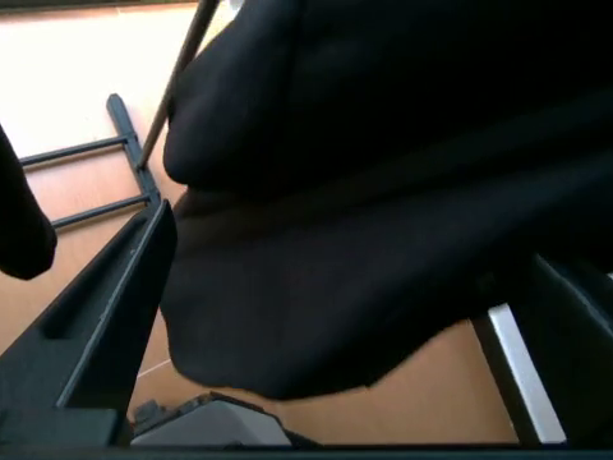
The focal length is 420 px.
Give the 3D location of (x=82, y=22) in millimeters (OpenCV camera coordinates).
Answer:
(-614, -569, 1117)

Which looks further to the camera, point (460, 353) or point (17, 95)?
point (460, 353)

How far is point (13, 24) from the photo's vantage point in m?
1.029

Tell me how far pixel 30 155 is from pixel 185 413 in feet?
2.314

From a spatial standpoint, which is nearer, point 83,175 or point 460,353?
point 83,175

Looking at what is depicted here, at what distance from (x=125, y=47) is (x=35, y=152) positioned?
0.402 m

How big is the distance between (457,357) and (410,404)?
276 millimetres

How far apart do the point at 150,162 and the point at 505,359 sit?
4.332ft

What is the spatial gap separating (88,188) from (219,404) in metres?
0.614

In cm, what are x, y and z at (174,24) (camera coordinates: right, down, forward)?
(-40.5, -62.8, 125.9)

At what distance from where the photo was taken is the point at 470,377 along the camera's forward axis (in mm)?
1466

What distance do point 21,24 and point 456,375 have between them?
65.51 inches

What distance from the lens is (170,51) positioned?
48.26 inches

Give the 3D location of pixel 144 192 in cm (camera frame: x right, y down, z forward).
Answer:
(-41.8, -9.7, 106.7)

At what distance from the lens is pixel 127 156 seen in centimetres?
107.7

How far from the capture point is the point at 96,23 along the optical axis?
1137 mm

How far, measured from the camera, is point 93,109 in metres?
1.073

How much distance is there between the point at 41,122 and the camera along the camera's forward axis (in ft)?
3.293

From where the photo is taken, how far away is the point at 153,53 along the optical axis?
1204 millimetres

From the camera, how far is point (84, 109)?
1062 millimetres
